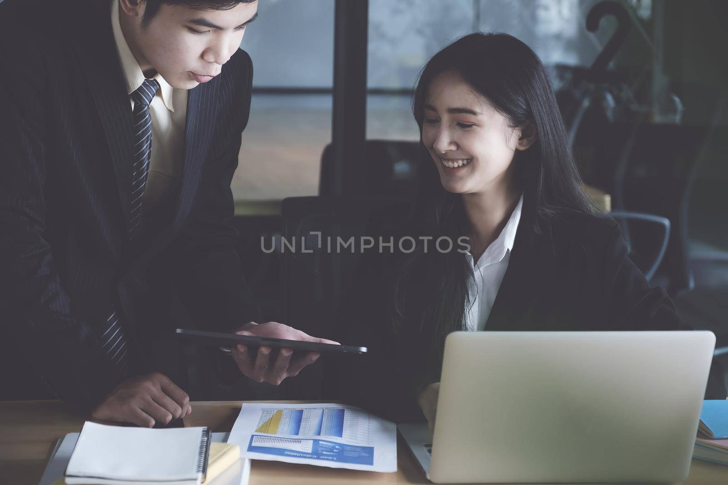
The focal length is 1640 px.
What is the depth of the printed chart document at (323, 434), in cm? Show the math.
Edges: (233, 426), (396, 444)
Real size ≈ 20.7 cm
Size in the image = sqrt((396 - 233)^2 + (444 - 426)^2) = 164 px
Distance = focal length * real size / size in the image = 1640 * 20.7 / 164 = 207.0 cm
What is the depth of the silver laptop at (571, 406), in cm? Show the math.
Edges: (437, 404), (701, 408)
Real size ≈ 30.3 cm
Size in the image = sqrt((701 - 437)^2 + (408 - 404)^2) = 264 px
Distance = focal length * real size / size in the image = 1640 * 30.3 / 264 = 188.2 cm
